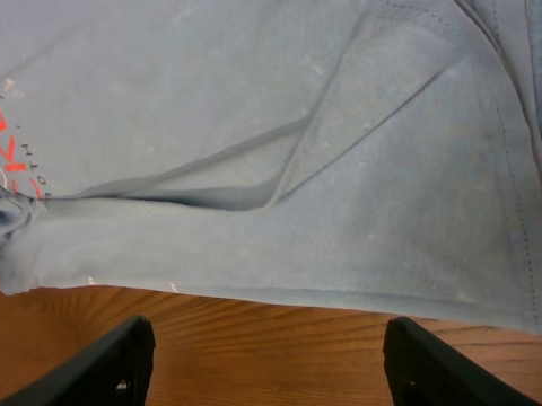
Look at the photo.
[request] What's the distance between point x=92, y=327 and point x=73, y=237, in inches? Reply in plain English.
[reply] The distance of point x=92, y=327 from point x=73, y=237 is about 5.9in.
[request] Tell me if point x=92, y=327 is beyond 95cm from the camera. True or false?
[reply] false
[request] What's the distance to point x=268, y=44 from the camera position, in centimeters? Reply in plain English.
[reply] The camera is separated from point x=268, y=44 by 18.6cm.
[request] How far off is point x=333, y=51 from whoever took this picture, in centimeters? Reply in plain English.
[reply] Seen from the camera, point x=333, y=51 lies at a depth of 17.1cm.
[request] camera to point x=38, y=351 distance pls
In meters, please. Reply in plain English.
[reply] Measured from the camera, point x=38, y=351 is 0.666m away.
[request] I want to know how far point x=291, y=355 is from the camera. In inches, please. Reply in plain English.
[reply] Point x=291, y=355 has a depth from the camera of 11.0in.
